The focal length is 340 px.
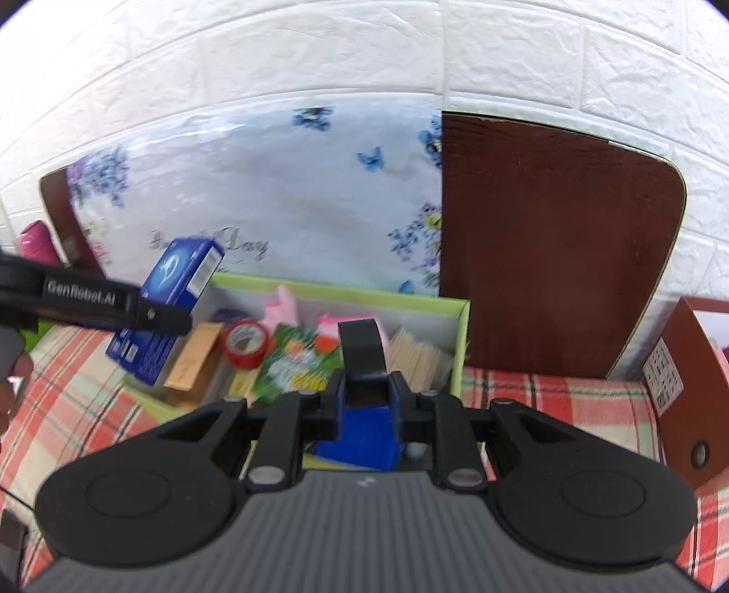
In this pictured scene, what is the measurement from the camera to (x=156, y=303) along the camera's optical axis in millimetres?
158

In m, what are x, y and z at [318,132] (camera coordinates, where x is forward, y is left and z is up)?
(0.226, 0.035, 0.121)

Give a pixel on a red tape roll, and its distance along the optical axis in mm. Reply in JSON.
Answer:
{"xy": [247, 349], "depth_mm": 296}

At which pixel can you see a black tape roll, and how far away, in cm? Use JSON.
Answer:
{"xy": [362, 351], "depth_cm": 13.6}

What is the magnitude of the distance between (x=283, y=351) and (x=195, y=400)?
4.08 inches

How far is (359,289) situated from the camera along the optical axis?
0.301m

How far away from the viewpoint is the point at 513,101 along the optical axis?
196 millimetres

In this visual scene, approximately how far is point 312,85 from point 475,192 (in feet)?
0.489

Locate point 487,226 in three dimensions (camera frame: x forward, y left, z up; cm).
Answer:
(24.2, -9.2, 5.4)

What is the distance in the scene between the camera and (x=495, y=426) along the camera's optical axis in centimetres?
8.3

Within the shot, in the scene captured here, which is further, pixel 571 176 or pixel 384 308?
pixel 384 308

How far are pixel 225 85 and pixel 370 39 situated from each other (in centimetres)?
13.2

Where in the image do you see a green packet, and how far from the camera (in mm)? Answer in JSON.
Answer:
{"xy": [292, 365], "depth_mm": 243}

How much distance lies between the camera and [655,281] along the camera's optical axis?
0.722ft

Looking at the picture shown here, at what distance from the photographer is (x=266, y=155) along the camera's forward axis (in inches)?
9.67

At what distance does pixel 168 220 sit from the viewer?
1.028 ft

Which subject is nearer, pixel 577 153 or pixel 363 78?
pixel 577 153

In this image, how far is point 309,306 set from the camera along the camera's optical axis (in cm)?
32.0

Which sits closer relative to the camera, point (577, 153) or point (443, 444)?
point (443, 444)

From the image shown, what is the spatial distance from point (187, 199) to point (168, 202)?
0.094 feet
